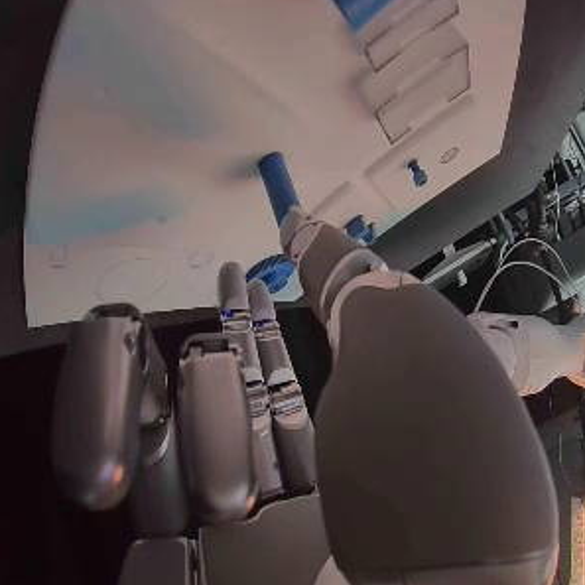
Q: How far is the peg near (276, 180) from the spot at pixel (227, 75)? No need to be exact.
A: around 5 cm
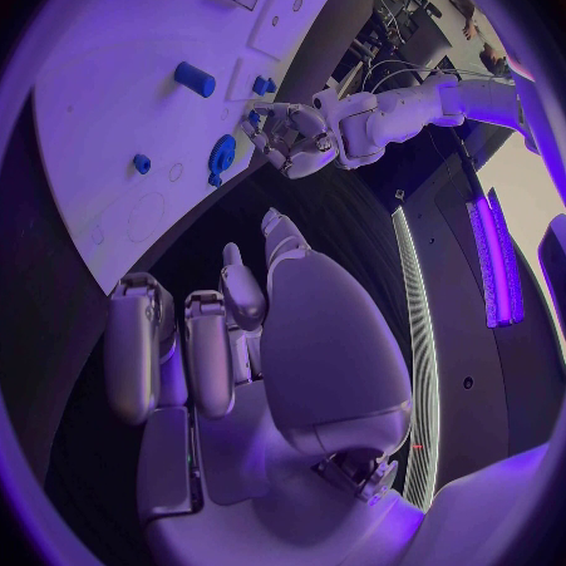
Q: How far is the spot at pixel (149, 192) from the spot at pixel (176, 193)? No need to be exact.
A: around 6 cm
